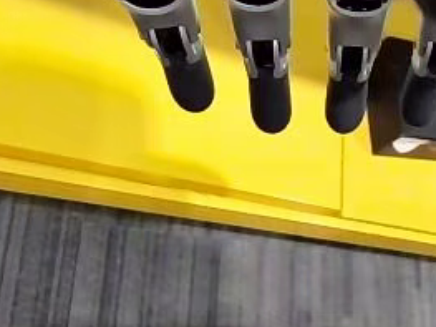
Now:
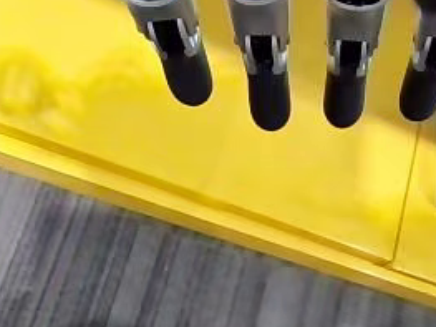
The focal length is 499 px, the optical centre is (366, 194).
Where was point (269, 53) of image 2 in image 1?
on the gripper
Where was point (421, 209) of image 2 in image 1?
[359, 158]
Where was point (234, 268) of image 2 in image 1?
[186, 248]
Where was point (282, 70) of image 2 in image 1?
on the gripper
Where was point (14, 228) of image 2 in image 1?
out of view
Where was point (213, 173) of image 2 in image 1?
[161, 151]
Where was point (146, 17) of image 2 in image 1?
on the gripper
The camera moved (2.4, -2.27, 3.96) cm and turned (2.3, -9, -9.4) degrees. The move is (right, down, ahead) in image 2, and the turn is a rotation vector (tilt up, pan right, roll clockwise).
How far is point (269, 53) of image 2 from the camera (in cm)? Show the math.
In image 1: it moves with the camera, so can't triangulate
Depth ≈ 16.2 cm
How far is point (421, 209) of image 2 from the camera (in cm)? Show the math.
In image 1: (359, 158)
Lens distortion: small
Without the rotation = (359, 158) rotated by (-2.3, 9, 9.4) degrees = (442, 184)
Disparity in y = 184 - 209 = -25 px
Pixels from centre = 184 - 194 = -10 px
Depth = (focal length · move down - pixels from centre · move ahead) / disparity = (499 · (-2.27) - (-10) · 3.96) / (-25) = (-1132.73 - (-39.6)) / (-25) = -1093.13 / (-25) = 43.7 cm
